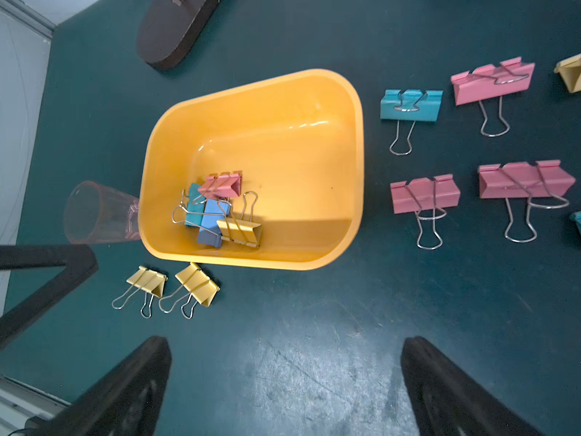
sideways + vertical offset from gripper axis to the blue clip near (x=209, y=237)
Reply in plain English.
To line the gripper up with the blue clip near (x=209, y=237) in its own frame, it should move 3.4 inches left and 2.7 inches down.

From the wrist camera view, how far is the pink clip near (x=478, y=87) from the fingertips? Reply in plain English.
The distance separating the pink clip near (x=478, y=87) from the fingertips is 10.3 inches.

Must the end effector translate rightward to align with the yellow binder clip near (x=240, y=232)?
No

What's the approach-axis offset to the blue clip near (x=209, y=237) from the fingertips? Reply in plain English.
Along where the gripper points, the separation between its tips and the blue clip near (x=209, y=237) is 7.5 inches.

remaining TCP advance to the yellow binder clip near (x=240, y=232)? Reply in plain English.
Projected onto the approach axis, the distance from the fingertips to the yellow binder clip near (x=240, y=232) comes to 6.9 inches.

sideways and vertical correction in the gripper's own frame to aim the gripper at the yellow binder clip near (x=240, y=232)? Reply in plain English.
To line the gripper up with the yellow binder clip near (x=240, y=232) in its own frame, it should move 1.8 inches left and 2.1 inches down.

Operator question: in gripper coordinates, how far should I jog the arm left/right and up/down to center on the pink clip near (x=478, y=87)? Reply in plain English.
The alignment correction needed for the pink clip near (x=478, y=87) in the gripper's frame is 6.8 inches right and 3.3 inches up.

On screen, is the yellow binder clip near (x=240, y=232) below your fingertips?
No.

